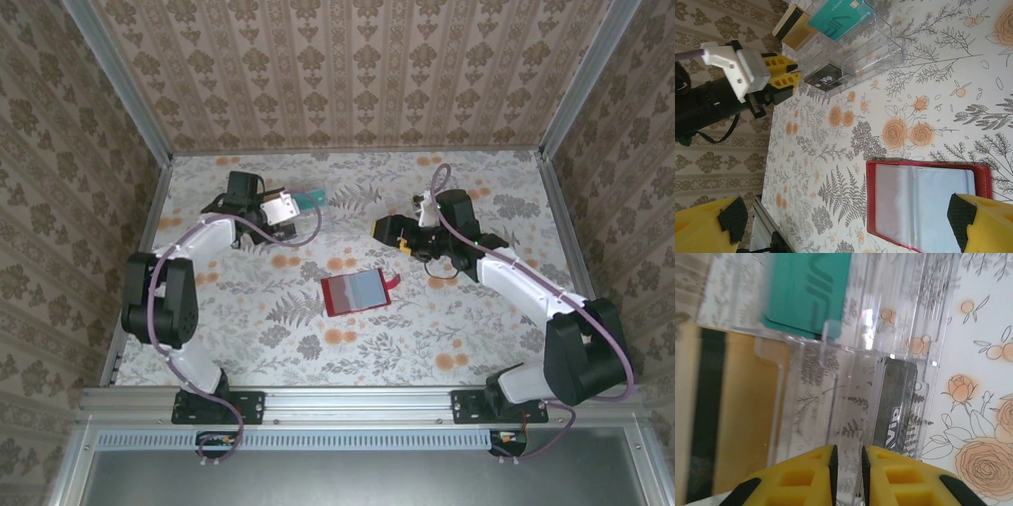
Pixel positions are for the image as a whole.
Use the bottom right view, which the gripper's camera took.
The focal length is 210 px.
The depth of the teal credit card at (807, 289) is 112 millimetres.
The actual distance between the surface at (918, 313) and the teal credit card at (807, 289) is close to 91 millimetres.
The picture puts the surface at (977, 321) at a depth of 143 millimetres.
